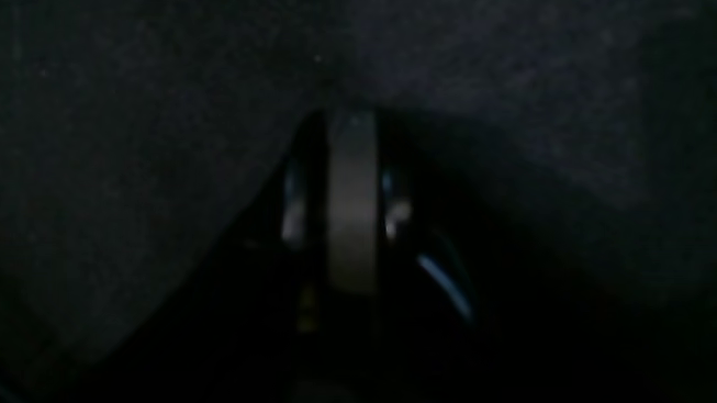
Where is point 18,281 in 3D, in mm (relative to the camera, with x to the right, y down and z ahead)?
(-100, 24, 177)

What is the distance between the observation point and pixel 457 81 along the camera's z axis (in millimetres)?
115

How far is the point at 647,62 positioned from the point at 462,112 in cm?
3.3

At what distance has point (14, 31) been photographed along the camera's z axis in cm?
14.7

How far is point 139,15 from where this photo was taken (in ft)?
0.439

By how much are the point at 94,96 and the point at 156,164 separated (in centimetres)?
2.2

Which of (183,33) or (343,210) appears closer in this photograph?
(343,210)

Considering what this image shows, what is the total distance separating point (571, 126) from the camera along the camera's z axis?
110 mm

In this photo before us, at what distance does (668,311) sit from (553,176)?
34 mm

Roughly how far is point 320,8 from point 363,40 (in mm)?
11

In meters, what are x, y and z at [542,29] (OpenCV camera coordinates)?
(0.033, -0.031, 0.107)

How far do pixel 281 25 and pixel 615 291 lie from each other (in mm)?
85

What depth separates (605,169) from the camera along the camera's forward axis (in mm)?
111

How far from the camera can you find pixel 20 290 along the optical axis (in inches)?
7.01

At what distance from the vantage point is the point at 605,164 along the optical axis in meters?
0.110

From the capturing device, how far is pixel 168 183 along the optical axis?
146mm

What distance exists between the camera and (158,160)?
0.476 ft

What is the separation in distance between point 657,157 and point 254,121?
0.266 ft

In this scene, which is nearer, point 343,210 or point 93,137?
point 343,210

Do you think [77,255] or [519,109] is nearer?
[519,109]

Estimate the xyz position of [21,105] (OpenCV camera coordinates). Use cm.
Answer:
(-8.6, -2.4, 15.5)
